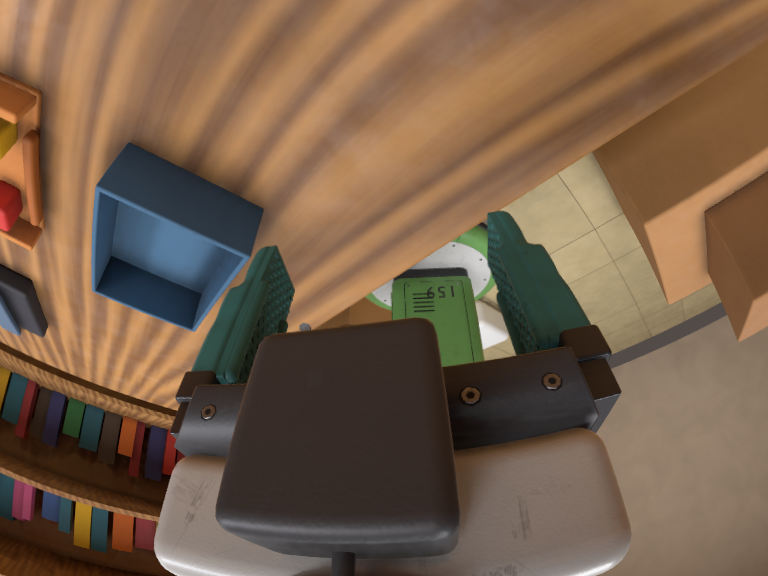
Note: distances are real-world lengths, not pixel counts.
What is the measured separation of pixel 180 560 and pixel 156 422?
2.08 m

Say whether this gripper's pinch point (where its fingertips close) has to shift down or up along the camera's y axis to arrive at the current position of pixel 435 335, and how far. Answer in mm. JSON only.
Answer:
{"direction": "down", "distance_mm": 24}

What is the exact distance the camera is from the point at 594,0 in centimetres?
13.0

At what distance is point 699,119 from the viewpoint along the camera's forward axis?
0.59m

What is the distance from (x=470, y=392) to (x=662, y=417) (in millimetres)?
3975

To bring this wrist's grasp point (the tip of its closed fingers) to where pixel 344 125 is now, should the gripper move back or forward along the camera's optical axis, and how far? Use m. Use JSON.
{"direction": "forward", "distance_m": 0.062}

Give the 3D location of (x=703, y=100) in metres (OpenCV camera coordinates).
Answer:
(0.906, -0.532, 0.578)

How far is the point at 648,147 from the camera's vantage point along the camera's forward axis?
71.4cm

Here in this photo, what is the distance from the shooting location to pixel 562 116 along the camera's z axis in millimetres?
206

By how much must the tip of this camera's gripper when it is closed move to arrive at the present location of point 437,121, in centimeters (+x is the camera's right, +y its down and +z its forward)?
(3.7, -9.8, 6.0)

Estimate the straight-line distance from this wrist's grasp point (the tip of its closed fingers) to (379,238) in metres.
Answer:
0.17

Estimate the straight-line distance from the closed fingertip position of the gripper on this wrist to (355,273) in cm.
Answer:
20.9

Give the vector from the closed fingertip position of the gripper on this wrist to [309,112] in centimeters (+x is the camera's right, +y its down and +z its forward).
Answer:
(-5.0, -10.2, 5.2)

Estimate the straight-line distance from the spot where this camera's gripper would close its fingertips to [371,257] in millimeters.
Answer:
186

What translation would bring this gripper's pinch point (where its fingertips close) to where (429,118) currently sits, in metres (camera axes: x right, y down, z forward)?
(0.031, -0.099, 0.058)

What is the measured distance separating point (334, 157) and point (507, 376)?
0.22 meters

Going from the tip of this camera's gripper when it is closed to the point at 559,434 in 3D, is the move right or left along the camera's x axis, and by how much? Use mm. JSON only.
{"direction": "right", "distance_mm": 33}

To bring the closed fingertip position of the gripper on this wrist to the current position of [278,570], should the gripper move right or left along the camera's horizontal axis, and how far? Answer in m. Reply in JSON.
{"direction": "left", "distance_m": 0.018}

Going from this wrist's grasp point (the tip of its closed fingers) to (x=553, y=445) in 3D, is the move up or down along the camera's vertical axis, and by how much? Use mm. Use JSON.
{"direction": "down", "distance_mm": 45}

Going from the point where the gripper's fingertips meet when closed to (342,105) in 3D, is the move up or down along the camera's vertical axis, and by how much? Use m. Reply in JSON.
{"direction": "up", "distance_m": 0.104}
